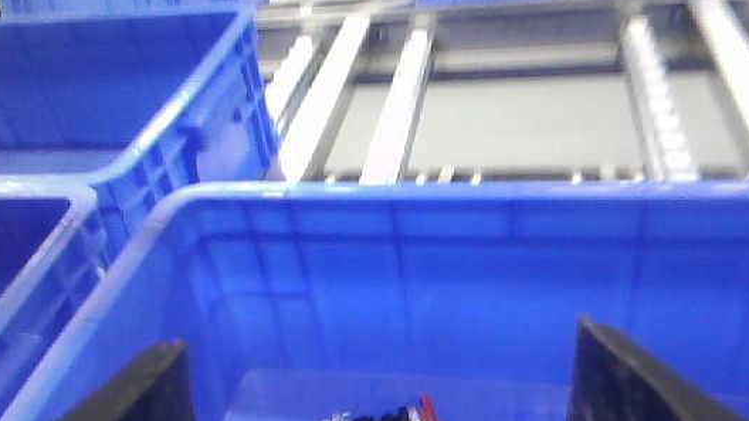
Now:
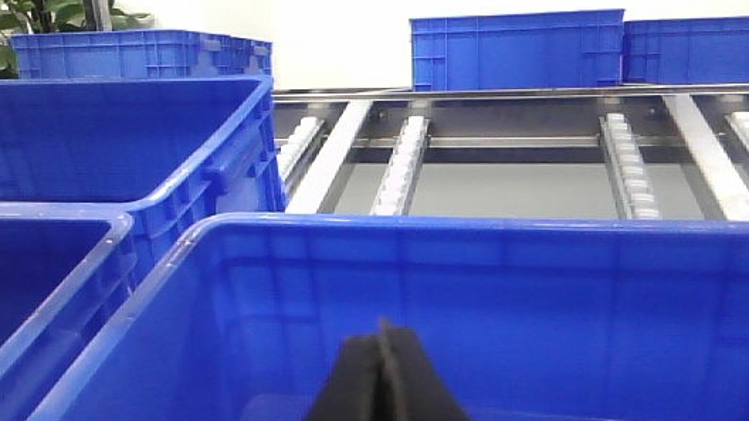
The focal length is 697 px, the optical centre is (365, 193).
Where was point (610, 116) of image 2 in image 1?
[631, 27]
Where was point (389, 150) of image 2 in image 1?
[391, 73]
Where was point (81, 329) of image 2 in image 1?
[42, 330]
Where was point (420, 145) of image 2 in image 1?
[424, 67]
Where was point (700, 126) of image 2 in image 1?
[728, 36]
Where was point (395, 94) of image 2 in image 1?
[395, 11]
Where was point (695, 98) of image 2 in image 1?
[725, 4]
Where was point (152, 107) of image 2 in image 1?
[127, 44]
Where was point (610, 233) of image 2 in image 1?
[633, 200]
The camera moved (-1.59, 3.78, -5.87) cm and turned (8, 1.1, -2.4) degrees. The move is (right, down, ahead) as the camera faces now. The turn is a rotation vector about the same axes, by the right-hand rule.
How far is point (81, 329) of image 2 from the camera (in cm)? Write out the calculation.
Same point in image 1: (42, 330)
Lens distortion: small
Corrected for the turn = (42, 330) rotated by (-8, -1.1, 2.4) degrees = (5, 422)
Disparity in y = 422 - 329 = 93 px
Pixels from centre = 422 - 193 = 229 px
Depth = (focal length * move down - pixels from centre * move ahead) / disparity = (697 * 3.78 - 229 * (-5.87)) / 93 = (2634.66 - (-1344.23)) / 93 = 3978.89 / 93 = 42.8 cm
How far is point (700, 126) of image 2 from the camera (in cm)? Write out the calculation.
Same point in image 1: (728, 36)
Lens distortion: small
Corrected for the turn = (728, 36) rotated by (-8, -1.1, 2.4) degrees = (708, 151)
Disparity in y = 151 - 126 = 25 px
Pixels from centre = 151 - 193 = -42 px
Depth = (focal length * move down - pixels from centre * move ahead) / disparity = (697 * 3.78 - (-42) * (-5.87)) / 25 = (2634.66 - 246.54) / 25 = 2388.12 / 25 = 95.5 cm
